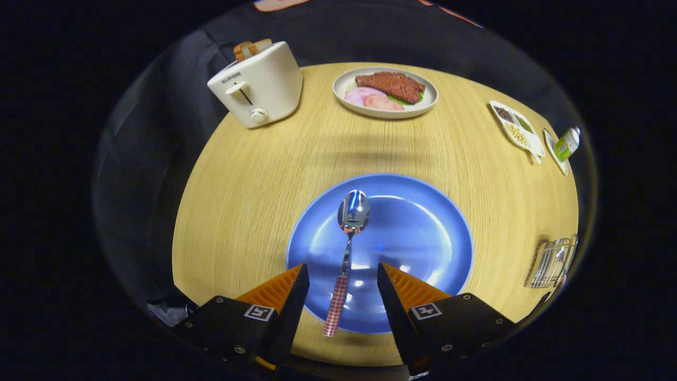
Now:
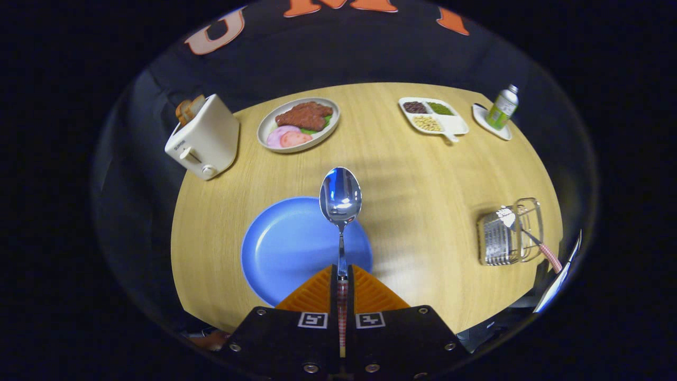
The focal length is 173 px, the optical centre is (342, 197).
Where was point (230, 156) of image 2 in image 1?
[289, 106]
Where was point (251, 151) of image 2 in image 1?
[318, 105]
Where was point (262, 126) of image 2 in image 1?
[339, 81]
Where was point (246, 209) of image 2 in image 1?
[303, 173]
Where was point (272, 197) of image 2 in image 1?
[345, 165]
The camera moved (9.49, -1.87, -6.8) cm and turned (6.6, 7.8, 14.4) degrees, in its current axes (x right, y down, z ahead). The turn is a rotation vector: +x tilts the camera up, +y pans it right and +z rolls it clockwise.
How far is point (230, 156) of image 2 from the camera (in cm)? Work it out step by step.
Match in image 1: (289, 106)
Lens distortion: too large to triangulate
Estimated depth ≈ 34.3 cm
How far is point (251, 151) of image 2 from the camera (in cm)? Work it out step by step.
Match in image 1: (318, 105)
Lens distortion: too large to triangulate
Estimated depth ≈ 37.7 cm
